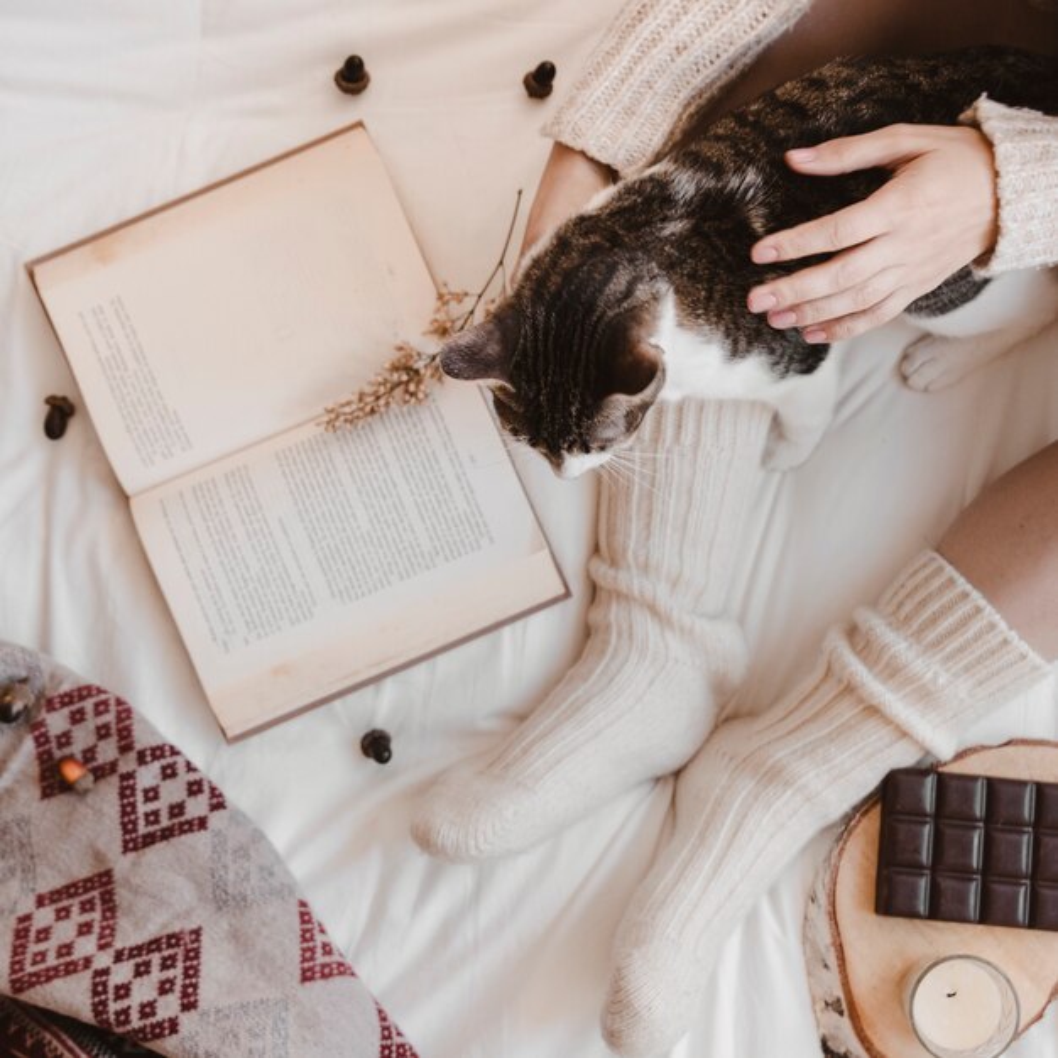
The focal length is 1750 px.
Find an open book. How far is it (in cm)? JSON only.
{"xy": [256, 450], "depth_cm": 97.8}
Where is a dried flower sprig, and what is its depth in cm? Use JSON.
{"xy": [414, 360], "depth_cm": 96.4}
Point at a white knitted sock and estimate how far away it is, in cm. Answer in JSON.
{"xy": [626, 644], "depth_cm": 98.6}
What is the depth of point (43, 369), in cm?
100.0
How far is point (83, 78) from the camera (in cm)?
100.5
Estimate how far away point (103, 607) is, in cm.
99.1
